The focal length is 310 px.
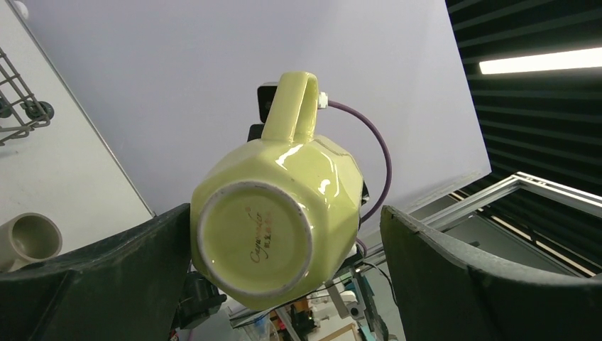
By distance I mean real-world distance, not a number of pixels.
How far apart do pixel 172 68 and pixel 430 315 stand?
0.787 meters

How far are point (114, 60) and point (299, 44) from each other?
44.3cm

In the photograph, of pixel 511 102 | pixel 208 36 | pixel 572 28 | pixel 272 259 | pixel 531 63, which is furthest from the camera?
pixel 511 102

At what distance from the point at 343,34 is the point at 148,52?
479mm

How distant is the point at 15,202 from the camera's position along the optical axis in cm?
43.2

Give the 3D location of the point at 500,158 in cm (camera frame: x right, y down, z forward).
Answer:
(205.9, -16.6, 310.8)

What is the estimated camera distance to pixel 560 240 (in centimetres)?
284.8

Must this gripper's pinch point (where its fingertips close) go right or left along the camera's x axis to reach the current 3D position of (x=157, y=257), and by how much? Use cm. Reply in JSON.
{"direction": "left", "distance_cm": 4.4}

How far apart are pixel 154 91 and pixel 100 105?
5.28 inches

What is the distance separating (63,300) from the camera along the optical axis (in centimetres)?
6.4

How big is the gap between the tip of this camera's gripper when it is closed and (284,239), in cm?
3.5

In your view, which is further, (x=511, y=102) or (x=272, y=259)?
(x=511, y=102)

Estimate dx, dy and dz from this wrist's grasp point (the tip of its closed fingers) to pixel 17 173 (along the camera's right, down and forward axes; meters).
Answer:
(-0.417, -0.018, 0.305)

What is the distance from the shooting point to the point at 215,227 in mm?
119

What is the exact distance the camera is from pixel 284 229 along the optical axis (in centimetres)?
11.4

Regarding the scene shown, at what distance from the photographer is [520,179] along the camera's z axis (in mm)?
838

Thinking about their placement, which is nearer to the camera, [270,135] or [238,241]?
[238,241]

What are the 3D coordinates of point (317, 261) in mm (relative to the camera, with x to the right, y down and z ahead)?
(7, 33, 114)

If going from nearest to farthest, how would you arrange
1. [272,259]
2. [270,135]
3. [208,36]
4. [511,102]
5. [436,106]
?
[272,259] < [270,135] < [208,36] < [436,106] < [511,102]

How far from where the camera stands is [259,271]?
119 mm

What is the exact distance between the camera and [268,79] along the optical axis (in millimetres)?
771

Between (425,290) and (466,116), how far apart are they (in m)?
0.946

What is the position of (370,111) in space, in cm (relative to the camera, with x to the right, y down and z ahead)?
(19.9, -17.5, 85.1)

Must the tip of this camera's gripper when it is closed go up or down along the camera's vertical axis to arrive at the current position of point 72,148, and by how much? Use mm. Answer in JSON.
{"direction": "up", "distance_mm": 66}

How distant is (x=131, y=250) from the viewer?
0.090m

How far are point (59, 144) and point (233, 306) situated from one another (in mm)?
605

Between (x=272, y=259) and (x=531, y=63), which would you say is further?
(x=531, y=63)
